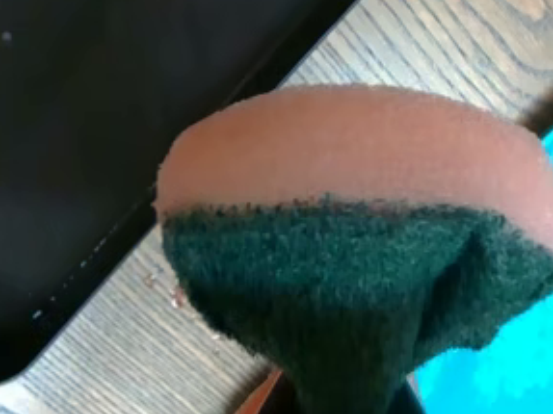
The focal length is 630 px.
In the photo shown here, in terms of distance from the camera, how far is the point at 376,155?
0.061 metres

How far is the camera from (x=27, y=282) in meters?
0.274

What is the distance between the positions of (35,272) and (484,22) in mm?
218

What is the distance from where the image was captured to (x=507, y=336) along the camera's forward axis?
0.302 meters

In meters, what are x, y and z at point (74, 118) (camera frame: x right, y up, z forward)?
(-0.080, 0.036, 0.256)

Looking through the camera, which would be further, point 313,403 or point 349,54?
point 349,54

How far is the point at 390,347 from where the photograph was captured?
67 millimetres

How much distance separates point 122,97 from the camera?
25.5 centimetres

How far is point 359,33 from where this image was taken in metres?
0.258

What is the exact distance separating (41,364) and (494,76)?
236mm

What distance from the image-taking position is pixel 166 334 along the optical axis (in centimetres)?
28.9

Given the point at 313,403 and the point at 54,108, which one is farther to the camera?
the point at 54,108

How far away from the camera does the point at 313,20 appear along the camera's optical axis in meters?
0.247

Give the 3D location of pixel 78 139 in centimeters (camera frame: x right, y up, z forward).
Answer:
(-7.9, 2.7, 25.8)

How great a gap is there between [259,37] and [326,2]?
0.031 m

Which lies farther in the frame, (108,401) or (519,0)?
(108,401)

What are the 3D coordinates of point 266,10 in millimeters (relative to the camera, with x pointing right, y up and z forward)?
(-4, 79, 248)

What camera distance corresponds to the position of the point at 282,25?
250 mm

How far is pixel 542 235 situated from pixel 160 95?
210 mm

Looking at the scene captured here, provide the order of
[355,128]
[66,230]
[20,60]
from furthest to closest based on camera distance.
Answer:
[66,230] → [20,60] → [355,128]

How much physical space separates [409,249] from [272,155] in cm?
1.6

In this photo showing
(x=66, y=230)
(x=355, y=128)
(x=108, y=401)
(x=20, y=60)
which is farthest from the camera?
(x=108, y=401)
